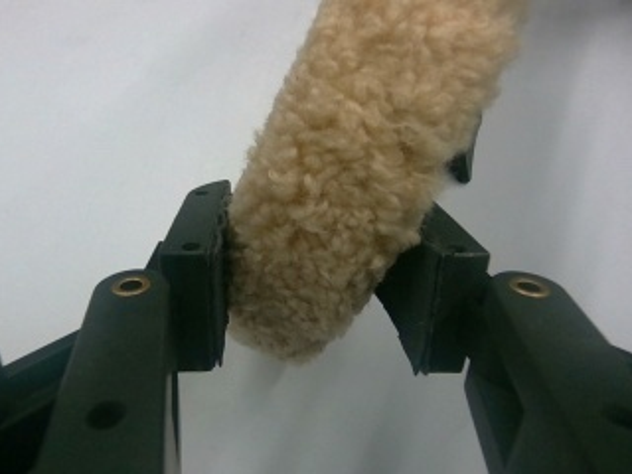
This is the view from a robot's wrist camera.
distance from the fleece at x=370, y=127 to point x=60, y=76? about 0.266m
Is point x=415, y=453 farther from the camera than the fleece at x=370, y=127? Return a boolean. true
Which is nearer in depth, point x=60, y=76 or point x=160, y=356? point x=160, y=356
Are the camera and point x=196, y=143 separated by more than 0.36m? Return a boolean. false
